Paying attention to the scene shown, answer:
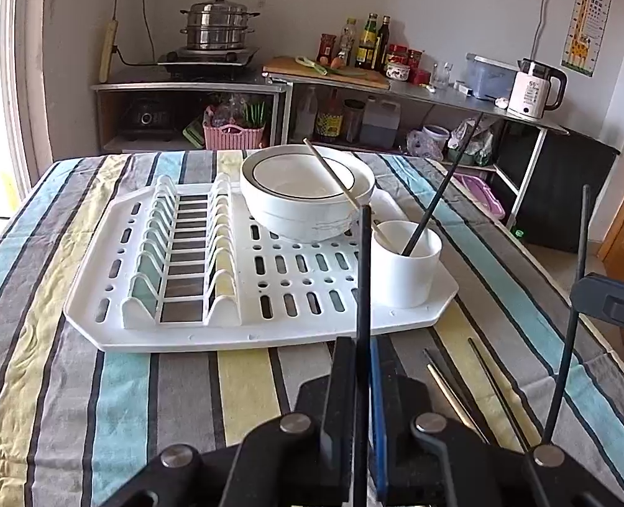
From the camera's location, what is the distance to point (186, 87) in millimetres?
1175

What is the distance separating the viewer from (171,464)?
0.220 feet

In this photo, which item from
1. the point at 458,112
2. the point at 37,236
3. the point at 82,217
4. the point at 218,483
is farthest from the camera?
the point at 458,112

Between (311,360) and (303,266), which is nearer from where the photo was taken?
(311,360)

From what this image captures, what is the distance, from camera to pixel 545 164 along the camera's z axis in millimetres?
1612

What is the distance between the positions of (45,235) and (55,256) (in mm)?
58

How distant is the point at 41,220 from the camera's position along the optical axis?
0.436 m

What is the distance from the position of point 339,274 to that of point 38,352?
31.7 cm

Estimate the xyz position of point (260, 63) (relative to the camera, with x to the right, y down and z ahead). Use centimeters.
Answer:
(-24.1, -80.6, 148.8)

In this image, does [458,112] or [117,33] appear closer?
[117,33]

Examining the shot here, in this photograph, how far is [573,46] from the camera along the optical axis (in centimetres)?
139.6

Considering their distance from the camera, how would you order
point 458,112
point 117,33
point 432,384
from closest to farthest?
point 432,384, point 117,33, point 458,112

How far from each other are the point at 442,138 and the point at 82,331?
64.00 inches

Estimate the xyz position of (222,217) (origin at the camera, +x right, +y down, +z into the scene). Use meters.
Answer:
(-0.103, -0.041, 0.427)

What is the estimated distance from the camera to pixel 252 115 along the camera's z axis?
1.311 metres

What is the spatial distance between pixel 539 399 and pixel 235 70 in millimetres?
1304

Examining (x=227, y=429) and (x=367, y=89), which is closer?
(x=227, y=429)

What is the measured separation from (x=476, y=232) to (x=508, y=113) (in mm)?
1031

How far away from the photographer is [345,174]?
0.448m

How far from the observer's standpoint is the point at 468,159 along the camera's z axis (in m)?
1.632

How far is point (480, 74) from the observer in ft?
4.490

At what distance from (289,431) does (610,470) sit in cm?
33.4

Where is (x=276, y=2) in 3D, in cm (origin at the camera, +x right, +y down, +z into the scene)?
(-18.6, -108.4, 140.0)
